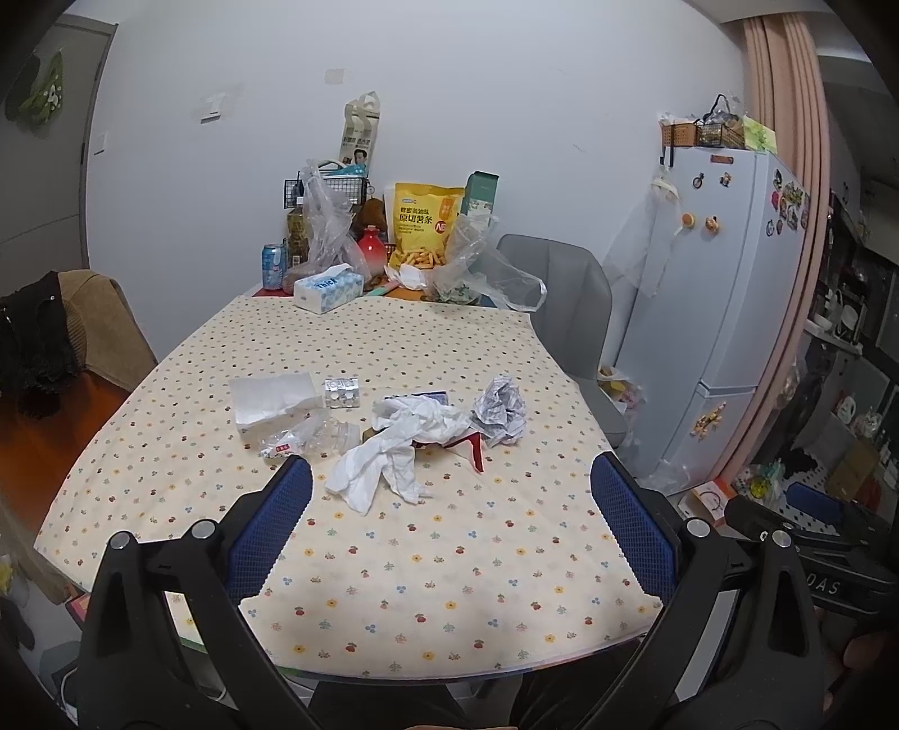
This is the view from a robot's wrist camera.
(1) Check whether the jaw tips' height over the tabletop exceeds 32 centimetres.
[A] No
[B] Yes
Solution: A
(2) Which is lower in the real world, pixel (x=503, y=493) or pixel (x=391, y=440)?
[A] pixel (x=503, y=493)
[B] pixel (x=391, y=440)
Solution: A
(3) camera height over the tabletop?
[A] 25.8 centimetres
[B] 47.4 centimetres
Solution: A
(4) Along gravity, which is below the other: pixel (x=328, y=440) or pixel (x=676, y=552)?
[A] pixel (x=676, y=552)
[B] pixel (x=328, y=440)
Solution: B
